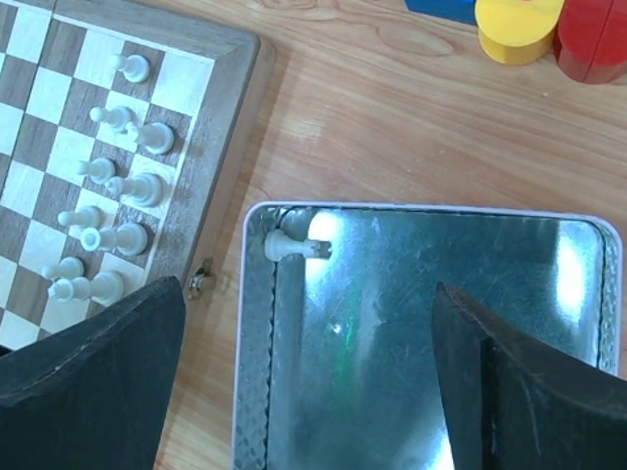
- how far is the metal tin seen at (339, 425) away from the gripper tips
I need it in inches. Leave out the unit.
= 7.4
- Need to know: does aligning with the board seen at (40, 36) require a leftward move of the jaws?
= Yes
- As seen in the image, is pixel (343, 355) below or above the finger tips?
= Below
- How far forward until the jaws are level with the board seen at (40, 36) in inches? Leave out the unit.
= 9.3
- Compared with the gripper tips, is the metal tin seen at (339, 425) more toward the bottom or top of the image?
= Bottom
